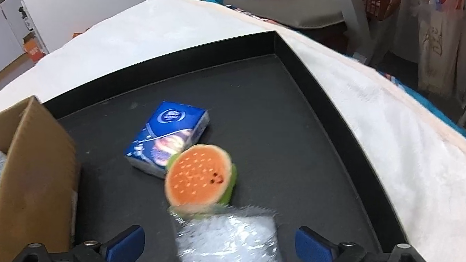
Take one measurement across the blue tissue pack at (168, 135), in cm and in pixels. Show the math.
Real span ≈ 6.7 cm
Endpoints: (143, 170), (190, 106)
Apparent span = sqrt((190 - 143)^2 + (170 - 106)^2) = 79 px
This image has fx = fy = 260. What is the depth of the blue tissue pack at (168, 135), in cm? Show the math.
Distance = focal length * real span / apparent span = 260 * 6.7 / 79 = 22.1 cm
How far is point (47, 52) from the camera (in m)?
1.077
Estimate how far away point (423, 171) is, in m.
0.163
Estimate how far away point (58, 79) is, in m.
0.366
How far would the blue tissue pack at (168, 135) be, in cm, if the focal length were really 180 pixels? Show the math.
Distance = focal length * real span / apparent span = 180 * 6.7 / 79 = 15.3 cm
